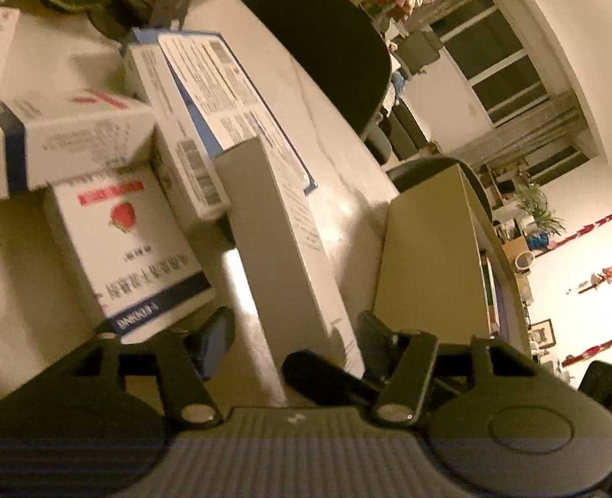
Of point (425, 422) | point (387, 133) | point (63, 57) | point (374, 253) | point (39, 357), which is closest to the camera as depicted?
point (425, 422)

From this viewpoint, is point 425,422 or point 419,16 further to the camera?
point 419,16

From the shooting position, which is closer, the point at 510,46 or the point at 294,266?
the point at 294,266

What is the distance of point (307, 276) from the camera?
0.15m

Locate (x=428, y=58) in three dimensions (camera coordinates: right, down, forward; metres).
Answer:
(1.628, -2.475, 3.711)

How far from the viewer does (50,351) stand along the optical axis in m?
0.11

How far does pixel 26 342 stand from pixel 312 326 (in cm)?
13.2

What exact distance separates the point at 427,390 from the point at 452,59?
16.158 feet

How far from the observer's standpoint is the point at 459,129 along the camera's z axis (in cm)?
424.3

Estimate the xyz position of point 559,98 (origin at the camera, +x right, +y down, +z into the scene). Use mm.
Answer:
(3643, -2089, 3397)

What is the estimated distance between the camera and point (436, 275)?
28.8 cm

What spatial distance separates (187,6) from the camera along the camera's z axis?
225 millimetres

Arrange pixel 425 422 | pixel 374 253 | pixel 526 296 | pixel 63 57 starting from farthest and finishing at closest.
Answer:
pixel 526 296 → pixel 374 253 → pixel 63 57 → pixel 425 422

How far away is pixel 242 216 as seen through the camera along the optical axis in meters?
0.16

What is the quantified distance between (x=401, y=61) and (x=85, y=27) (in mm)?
4305

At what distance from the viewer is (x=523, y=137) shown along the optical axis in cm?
389.4

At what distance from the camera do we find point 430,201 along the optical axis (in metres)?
0.39

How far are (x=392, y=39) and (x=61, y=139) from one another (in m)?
4.04

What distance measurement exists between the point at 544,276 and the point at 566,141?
8.255ft

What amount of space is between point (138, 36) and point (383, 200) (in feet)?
1.20

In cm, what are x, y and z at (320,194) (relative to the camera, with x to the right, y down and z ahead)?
(1.5, -5.5, 33.6)

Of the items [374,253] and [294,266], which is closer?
[294,266]

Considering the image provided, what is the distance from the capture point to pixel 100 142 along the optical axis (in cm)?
12.1
